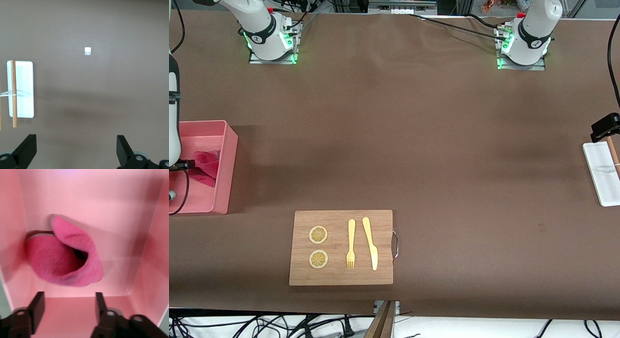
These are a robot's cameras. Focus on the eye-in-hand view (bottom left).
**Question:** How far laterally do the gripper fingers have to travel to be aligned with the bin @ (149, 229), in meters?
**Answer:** Right by 0.137 m.

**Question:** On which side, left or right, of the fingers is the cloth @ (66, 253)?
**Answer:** Left.

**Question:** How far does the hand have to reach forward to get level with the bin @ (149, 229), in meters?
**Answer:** Approximately 0.117 m.

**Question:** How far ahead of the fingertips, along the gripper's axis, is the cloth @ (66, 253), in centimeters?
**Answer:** Approximately 8.7 cm.

